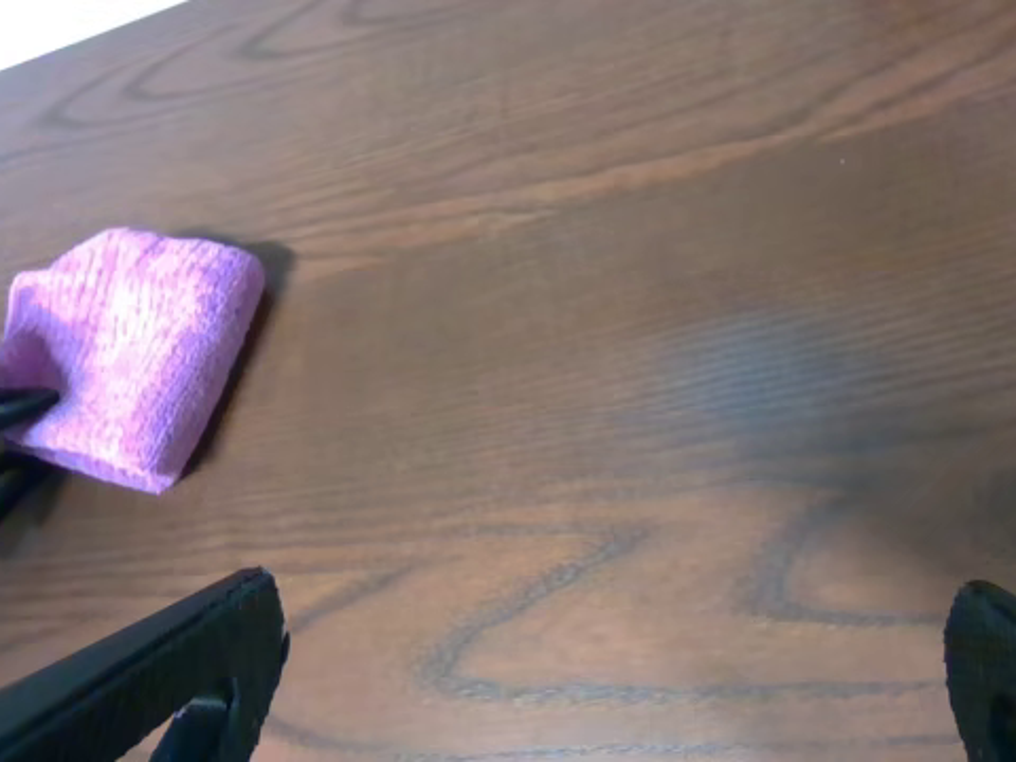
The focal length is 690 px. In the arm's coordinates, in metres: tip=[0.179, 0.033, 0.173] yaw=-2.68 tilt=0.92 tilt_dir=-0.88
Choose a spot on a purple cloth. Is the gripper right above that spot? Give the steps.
Purple cloth: at (128, 318)
Where the gripper would land: (753, 686)
Offset right in the image ≈ -0.320 m
Offset up in the image ≈ 0.183 m
Image right, in the arm's axes = (cos(yaw), sin(yaw)) = (cos(-2.68), sin(-2.68)) = (-0.895, -0.445)
Image up, in the arm's axes = (-sin(yaw), cos(yaw)) = (0.445, -0.895)
Move = offset right × image right + offset up × image up = -0.320 × (-0.895, -0.445) + 0.183 × (0.445, -0.895) = (0.368, -0.021) m
Goal = tip + move = (0.179, 0.033) + (0.368, -0.021) = (0.547, 0.012) m
Length of the move = √(0.368² + (-0.021)²) = 0.369 m
Lined up (within 0.02 m)? 0.369 ≥ 0.02, so no
